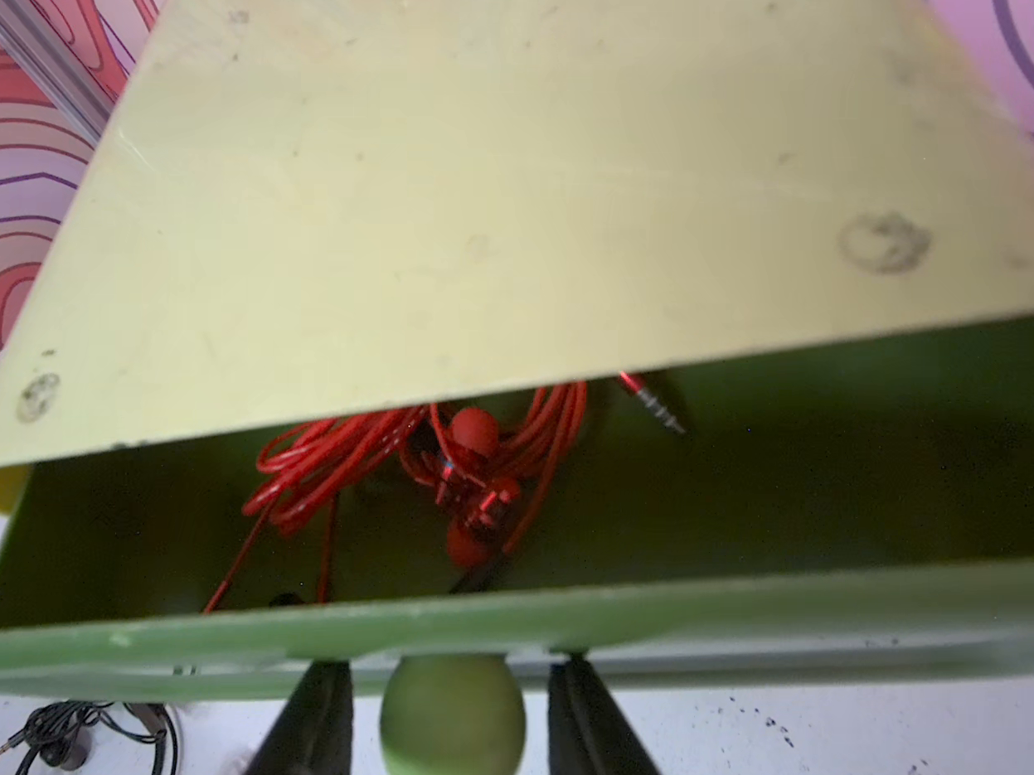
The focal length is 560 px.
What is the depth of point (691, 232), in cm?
8.1
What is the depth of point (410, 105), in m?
0.118
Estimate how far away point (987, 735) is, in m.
0.210
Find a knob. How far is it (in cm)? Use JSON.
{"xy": [453, 740], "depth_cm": 8.2}
